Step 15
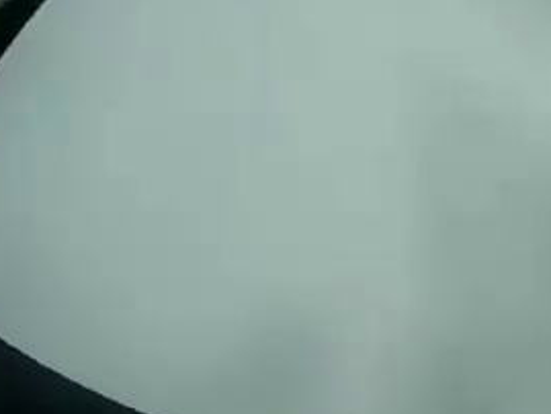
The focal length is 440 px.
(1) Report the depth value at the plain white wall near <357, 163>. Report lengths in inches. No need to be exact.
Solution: roughly 28 inches
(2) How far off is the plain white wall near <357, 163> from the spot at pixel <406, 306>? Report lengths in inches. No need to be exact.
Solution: roughly 10 inches
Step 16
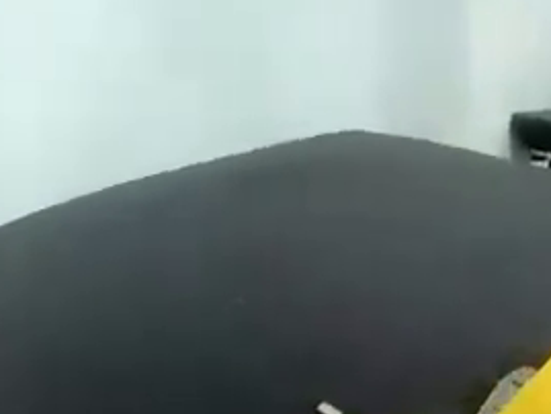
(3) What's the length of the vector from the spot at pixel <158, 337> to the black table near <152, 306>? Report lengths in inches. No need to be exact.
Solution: roughly 1 inch
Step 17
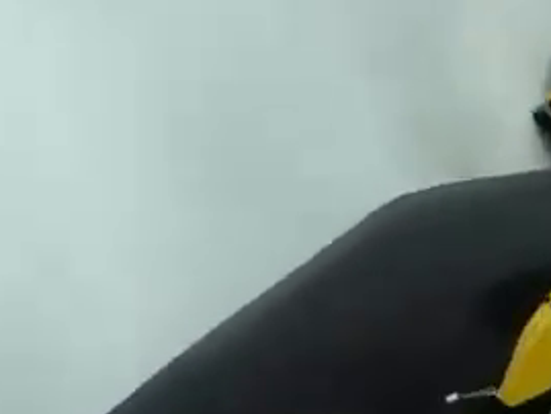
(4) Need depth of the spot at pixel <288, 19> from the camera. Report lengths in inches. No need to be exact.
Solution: roughly 23 inches
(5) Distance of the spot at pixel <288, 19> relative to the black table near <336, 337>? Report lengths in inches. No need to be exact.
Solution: roughly 18 inches
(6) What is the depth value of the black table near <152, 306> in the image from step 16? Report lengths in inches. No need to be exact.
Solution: roughly 8 inches
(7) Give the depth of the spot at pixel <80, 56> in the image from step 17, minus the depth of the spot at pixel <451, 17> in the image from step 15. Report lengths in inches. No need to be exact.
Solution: -18 inches
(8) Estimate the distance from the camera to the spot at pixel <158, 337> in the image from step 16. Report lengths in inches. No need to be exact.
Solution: roughly 7 inches
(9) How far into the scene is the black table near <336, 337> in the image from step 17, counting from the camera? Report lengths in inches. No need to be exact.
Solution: roughly 13 inches
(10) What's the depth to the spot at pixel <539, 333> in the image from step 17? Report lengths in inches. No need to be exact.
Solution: roughly 5 inches
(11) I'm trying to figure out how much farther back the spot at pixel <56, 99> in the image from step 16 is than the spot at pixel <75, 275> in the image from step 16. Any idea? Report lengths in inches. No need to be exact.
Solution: roughly 4 inches
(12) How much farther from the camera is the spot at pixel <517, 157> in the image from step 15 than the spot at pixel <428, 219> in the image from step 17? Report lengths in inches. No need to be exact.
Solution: 11 inches
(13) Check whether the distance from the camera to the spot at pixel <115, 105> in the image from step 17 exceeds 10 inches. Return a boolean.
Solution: true
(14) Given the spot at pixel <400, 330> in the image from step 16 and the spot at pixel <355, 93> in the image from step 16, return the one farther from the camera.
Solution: the spot at pixel <355, 93> in the image from step 16
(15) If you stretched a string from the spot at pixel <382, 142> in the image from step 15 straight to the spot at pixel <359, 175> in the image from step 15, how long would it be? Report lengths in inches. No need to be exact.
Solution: roughly 3 inches
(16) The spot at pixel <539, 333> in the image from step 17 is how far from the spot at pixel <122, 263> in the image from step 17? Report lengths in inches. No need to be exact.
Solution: roughly 15 inches
